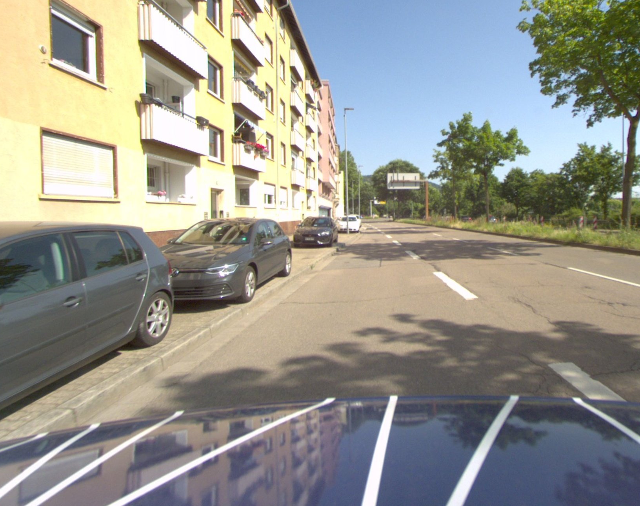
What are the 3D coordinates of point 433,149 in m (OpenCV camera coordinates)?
(12.20, -10.89, 35.38)

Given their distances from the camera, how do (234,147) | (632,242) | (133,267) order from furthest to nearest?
(234,147)
(632,242)
(133,267)

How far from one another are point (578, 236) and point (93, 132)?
16.1 metres

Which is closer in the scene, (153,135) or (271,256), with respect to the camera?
(271,256)

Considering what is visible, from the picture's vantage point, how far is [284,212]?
23.9 meters

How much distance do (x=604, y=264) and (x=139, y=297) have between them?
1082 centimetres

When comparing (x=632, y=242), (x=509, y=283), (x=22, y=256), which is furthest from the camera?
(x=632, y=242)

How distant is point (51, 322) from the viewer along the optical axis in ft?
11.1

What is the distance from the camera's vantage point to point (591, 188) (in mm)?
35150

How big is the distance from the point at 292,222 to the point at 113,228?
53.3ft

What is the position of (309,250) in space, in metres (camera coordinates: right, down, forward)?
(-0.29, -0.17, 17.16)

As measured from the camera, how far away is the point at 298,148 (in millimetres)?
26396

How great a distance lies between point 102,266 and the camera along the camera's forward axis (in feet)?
13.5

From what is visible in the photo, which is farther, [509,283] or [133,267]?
[509,283]

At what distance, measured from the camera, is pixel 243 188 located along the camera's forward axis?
770 inches

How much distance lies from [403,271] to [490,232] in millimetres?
15702

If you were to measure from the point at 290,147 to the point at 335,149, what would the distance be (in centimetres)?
2775

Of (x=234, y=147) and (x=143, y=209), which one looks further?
(x=234, y=147)

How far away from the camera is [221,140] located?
15557 mm

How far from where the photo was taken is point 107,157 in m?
10.0

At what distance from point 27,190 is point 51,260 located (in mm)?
5639

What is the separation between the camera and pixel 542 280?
297 inches

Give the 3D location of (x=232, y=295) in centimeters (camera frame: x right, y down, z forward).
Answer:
(-128, 64, 616)
